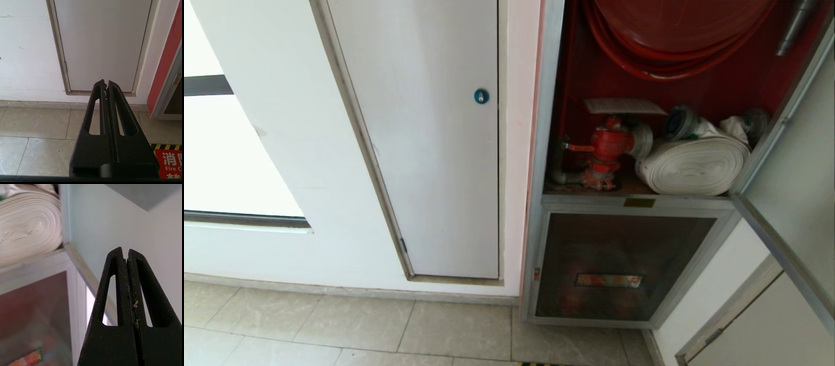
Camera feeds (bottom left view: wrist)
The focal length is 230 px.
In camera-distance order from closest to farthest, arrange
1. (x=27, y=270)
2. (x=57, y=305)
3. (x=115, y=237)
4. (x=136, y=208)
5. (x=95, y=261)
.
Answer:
(x=136, y=208), (x=115, y=237), (x=95, y=261), (x=27, y=270), (x=57, y=305)

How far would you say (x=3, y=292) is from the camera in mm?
710

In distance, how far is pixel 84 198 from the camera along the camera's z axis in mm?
559

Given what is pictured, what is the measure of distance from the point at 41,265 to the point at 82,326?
40.9cm

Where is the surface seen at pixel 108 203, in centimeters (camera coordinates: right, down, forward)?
(3.5, -14.1, 45.5)

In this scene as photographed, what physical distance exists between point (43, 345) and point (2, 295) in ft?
1.068

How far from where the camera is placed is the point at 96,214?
0.518 meters

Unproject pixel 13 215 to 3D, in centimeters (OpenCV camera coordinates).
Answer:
(-21.0, -16.4, 65.4)

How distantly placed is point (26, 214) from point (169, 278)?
0.475 metres

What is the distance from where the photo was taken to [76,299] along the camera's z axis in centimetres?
91.5

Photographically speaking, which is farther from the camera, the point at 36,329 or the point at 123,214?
the point at 36,329

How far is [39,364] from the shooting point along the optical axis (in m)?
1.006

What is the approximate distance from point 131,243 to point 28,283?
42.9 centimetres

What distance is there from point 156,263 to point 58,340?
2.388ft

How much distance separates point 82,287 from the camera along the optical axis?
89.6 centimetres

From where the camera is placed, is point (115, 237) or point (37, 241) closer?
point (115, 237)

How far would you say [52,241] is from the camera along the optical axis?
749 millimetres

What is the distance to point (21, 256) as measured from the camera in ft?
2.354

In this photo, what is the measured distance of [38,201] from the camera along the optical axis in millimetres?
667

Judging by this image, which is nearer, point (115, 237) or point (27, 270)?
point (115, 237)

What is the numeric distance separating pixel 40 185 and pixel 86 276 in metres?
0.305

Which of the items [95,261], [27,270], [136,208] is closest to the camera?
[136,208]

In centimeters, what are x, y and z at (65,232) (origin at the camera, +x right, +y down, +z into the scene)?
(-7.5, -13.3, 72.7)
